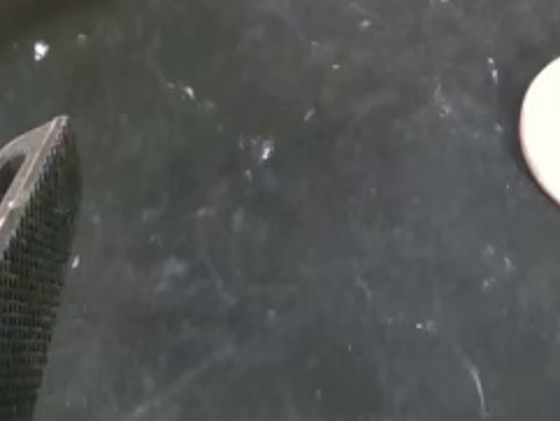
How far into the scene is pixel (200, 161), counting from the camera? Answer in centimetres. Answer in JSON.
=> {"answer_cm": 27.8}
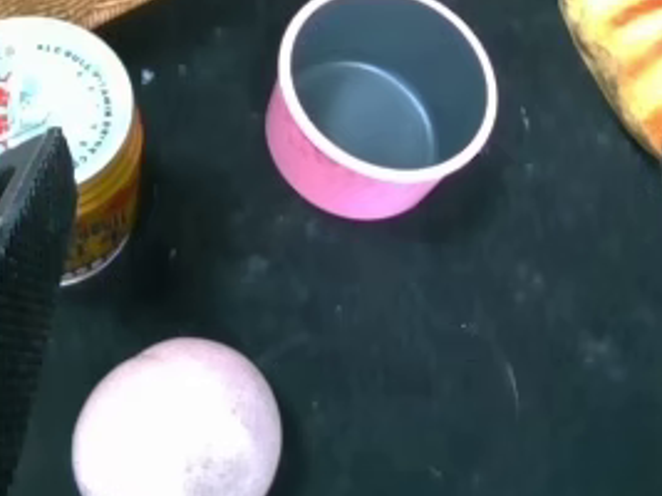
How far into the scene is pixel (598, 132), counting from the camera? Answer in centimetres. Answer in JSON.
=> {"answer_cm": 39.2}
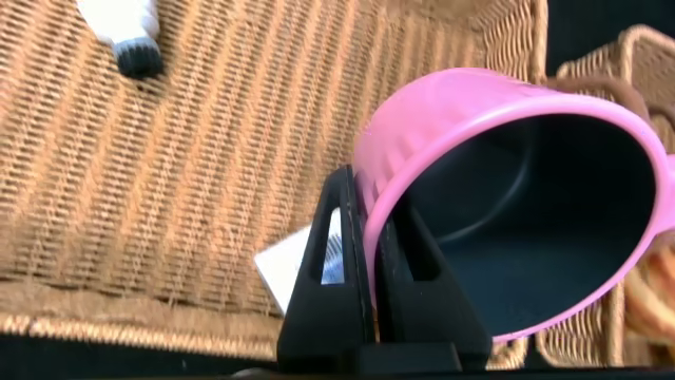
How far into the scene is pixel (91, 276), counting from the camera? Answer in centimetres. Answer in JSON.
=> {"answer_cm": 20.8}
